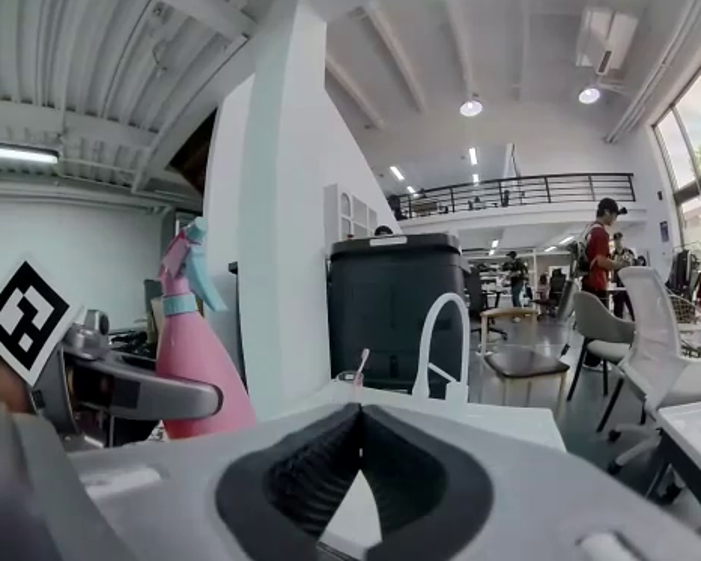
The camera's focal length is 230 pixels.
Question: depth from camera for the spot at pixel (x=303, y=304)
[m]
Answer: 0.766 metres

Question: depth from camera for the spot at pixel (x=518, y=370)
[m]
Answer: 0.934 metres

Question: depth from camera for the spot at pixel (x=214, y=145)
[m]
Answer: 1.418 metres

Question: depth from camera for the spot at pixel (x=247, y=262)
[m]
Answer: 0.750 metres

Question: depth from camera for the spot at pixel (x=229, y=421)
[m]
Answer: 0.159 metres

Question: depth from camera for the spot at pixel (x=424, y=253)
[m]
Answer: 0.818 metres

